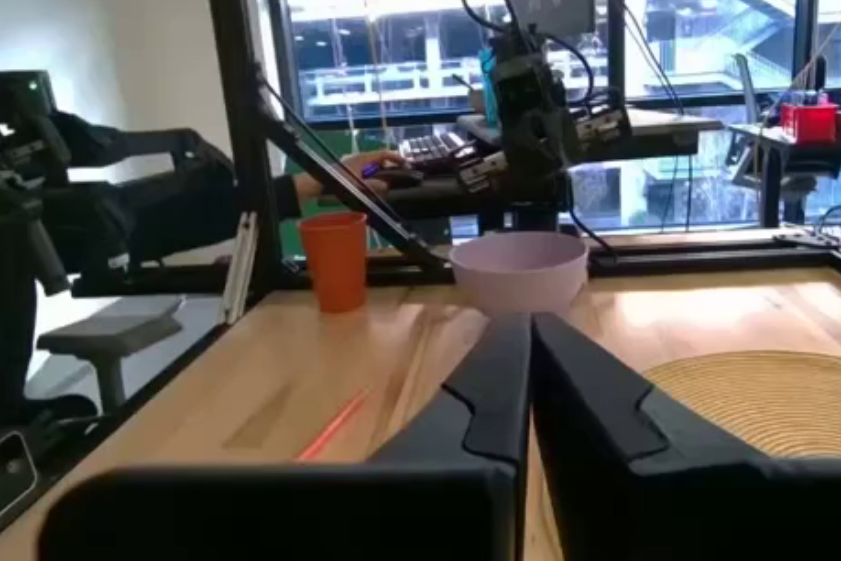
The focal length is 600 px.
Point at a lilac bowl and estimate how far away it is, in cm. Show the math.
Position in the image: (526, 277)
Edges: (455, 274), (587, 271)
Apparent size = sqrt((587 - 455)**2 + (274 - 271)**2) = 132 px
Real size ~ 13.8 cm
Depth = focal length * real size / apparent size = 600 * 13.8 / 132 = 62.7 cm
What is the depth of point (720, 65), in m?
3.339
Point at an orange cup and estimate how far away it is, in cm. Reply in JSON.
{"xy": [330, 231], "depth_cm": 65.2}
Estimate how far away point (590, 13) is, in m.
1.045
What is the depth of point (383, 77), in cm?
325.9
